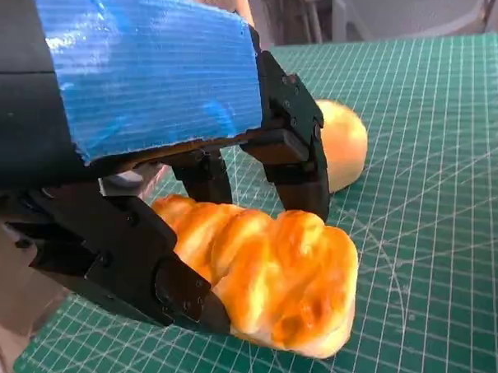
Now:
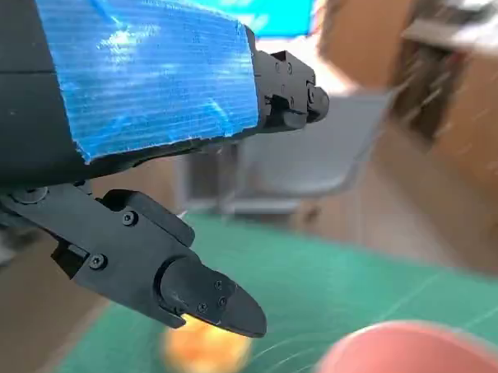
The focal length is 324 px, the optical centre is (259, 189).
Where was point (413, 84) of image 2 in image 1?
out of view
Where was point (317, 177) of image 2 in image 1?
[435, 26]
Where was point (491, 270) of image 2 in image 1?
out of view
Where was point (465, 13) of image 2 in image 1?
out of view
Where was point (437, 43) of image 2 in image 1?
out of view
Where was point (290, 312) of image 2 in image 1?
[420, 116]
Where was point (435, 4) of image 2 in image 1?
out of view
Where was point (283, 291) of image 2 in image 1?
[406, 97]
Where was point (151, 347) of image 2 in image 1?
[241, 169]
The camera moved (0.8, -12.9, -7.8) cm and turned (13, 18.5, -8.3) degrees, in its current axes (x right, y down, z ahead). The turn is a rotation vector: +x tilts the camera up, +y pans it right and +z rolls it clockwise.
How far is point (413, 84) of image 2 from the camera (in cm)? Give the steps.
In image 1: out of view, so can't triangulate
Depth by eye ≈ 307.3 cm
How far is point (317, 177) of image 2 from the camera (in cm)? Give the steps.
In image 1: (435, 26)
Lens distortion: small
Corrected for the turn = (435, 26) rotated by (-13, -18.5, 8.3) degrees = (321, 137)
Shift in y = 137 - 177 = -40 px
Pixels from centre = 137 - 189 = -52 px
Depth = (focal length · move down - pixels from centre · move ahead) / shift = (324 · (-12.9) - (-52) · (-7.8)) / (-40) = (-4179.6 - 405.6) / (-40) = -4585.2 / (-40) = 114.6 cm
